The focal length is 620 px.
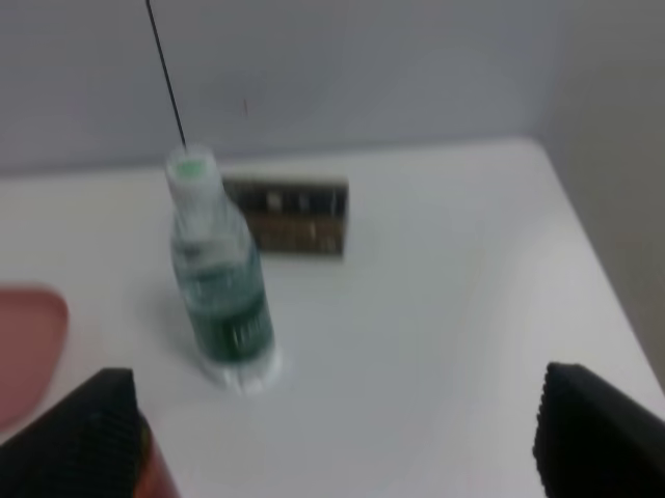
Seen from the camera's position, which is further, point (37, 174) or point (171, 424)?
point (37, 174)

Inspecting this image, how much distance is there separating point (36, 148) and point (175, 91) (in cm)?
16.5

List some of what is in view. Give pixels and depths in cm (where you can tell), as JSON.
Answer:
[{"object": "water bottle", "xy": [219, 302]}, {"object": "pink plate", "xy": [27, 342], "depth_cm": 50.7}, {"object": "dark brown box", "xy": [289, 215], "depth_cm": 56.4}, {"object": "red can", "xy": [157, 472], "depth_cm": 37.3}, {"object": "bare bench", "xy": [436, 342], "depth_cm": 49.3}]

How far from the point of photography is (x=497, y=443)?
17.07 inches

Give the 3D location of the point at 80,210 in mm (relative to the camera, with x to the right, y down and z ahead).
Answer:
(-245, -43, 619)

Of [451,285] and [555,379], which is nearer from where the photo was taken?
[555,379]

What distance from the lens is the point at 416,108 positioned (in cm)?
69.4

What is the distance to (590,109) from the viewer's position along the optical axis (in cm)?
70.7

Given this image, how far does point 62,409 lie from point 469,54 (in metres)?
0.63

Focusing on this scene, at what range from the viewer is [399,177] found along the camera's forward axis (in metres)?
0.64

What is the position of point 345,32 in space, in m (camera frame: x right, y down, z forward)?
(0.015, -0.220, 0.627)

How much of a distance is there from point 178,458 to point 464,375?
215 millimetres

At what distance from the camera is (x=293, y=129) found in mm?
700

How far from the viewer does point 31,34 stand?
1.955 feet

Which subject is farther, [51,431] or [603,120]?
[603,120]

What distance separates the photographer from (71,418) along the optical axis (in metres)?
0.09

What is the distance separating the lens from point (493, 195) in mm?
613

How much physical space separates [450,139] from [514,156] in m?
0.08
